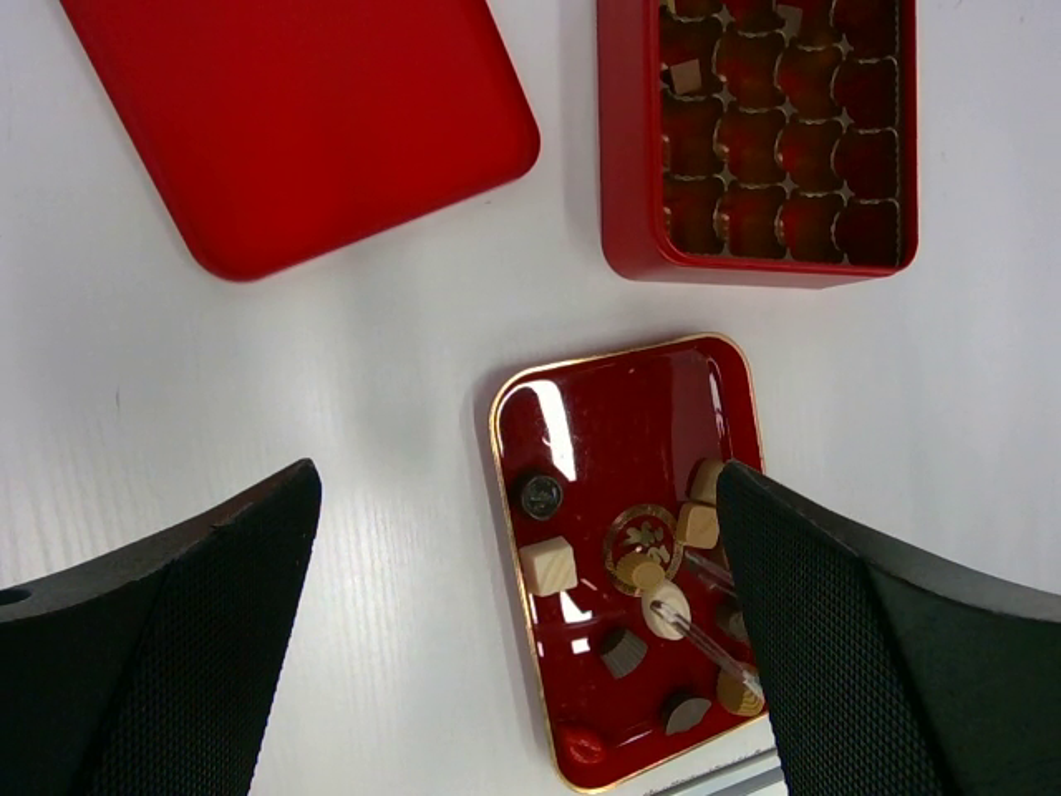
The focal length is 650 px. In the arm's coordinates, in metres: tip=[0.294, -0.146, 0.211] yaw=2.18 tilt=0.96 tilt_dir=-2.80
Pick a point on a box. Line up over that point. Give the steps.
Box: at (622, 166)
Going straight down, the gripper lands at: (384, 449)
Error right in the image ≈ 0.118 m
Error up in the image ≈ 0.152 m
Image right, in the arm's axes = (cos(yaw), sin(yaw)) = (cos(2.18), sin(2.18)) = (-0.572, 0.820)
Image up, in the arm's axes = (-sin(yaw), cos(yaw)) = (-0.820, -0.572)
Move = error right × image right + error up × image up = 0.118 × (-0.572, 0.820) + 0.152 × (-0.820, -0.572) = (-0.192, 0.010) m
New position = tip + move = (0.294, -0.146) + (-0.192, 0.010) = (0.102, -0.136) m
Length of the move = √((-0.192)² + 0.010²) = 0.192 m
Lined up already (within 0.02 m)? 0.192 ≥ 0.02, so no
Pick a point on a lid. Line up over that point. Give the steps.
Lid: at (299, 116)
Going straight down, the gripper lands at: (384, 449)
Error right in the image ≈ -0.045 m
Error up in the image ≈ 0.161 m
Image right, in the arm's axes = (cos(yaw), sin(yaw)) = (cos(2.18), sin(2.18)) = (-0.572, 0.820)
Image up, in the arm's axes = (-sin(yaw), cos(yaw)) = (-0.820, -0.572)
Move = error right × image right + error up × image up = -0.045 × (-0.572, 0.820) + 0.161 × (-0.820, -0.572) = (-0.106, -0.129) m
New position = tip + move = (0.294, -0.146) + (-0.106, -0.129) = (0.188, -0.275) m
Length of the move = √((-0.106)² + (-0.129)²) = 0.167 m
Lined up already (within 0.02 m)? 0.167 ≥ 0.02, so no
